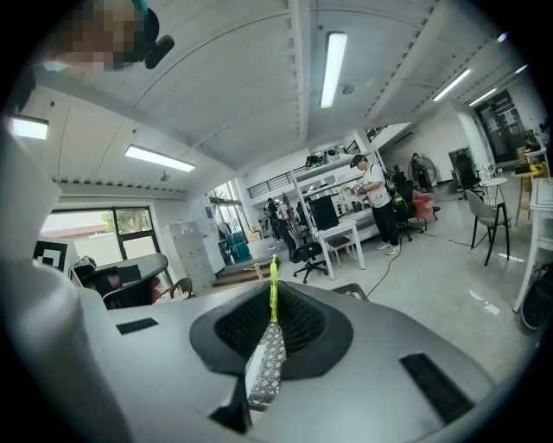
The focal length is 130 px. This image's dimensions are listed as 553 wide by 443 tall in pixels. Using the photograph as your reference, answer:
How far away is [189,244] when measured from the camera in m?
2.883

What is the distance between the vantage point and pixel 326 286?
173.7 centimetres

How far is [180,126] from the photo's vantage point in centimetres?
140.6

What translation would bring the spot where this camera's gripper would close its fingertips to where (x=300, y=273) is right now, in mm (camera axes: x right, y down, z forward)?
(446, 1001, 2283)

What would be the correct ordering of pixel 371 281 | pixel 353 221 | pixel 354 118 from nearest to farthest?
pixel 371 281
pixel 353 221
pixel 354 118

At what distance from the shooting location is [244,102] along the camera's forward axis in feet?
4.925

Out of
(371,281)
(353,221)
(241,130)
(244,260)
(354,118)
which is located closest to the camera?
(371,281)

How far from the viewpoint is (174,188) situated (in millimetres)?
3038

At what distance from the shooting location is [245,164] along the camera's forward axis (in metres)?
3.365

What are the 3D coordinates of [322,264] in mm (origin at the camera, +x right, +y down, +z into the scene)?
(865, 864, 2352)

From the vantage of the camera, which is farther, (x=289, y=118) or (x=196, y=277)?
(x=196, y=277)

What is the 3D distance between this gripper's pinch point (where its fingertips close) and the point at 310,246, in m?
2.180

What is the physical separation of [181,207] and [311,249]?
383.0 centimetres

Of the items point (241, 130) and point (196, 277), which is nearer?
point (241, 130)

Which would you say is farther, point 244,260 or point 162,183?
point 244,260

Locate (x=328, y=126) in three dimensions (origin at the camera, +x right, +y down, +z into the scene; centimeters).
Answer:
(129.3, -233.4, 277.0)

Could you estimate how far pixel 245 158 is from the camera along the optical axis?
315.4 cm

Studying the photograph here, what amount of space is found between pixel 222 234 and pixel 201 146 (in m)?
3.508

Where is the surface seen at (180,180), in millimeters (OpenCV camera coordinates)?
(-2490, -993, 2817)

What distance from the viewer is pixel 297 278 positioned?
89.05 inches

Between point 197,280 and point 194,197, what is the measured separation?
2491mm

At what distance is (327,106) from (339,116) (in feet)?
4.000

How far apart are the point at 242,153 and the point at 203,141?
1044 mm

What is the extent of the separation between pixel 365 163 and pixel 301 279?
2.287 meters

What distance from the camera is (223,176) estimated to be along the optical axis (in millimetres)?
3446

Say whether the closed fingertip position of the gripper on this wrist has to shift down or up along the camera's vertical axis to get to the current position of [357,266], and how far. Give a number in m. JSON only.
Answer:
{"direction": "down", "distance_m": 0.723}

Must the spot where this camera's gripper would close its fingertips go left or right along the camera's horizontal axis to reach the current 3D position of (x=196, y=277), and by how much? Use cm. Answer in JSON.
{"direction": "left", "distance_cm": 196.9}
